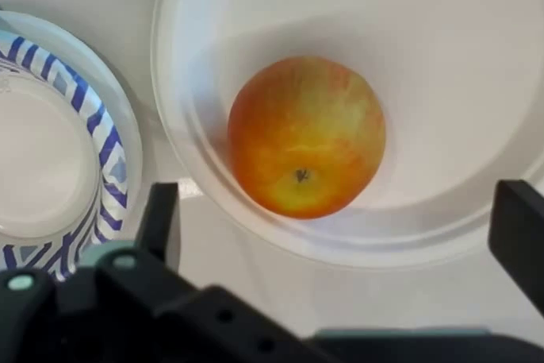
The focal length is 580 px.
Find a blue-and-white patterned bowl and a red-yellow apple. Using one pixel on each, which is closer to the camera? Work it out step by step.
Blue-and-white patterned bowl: at (16, 156), depth ≈ 34.0 cm
Red-yellow apple: at (305, 135), depth ≈ 25.0 cm
Depths: 25.0 < 34.0
Answer: red-yellow apple
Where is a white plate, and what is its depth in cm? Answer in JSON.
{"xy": [464, 13], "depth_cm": 28.4}
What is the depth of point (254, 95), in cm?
26.6
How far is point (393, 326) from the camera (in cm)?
33.8
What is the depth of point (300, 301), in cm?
34.3
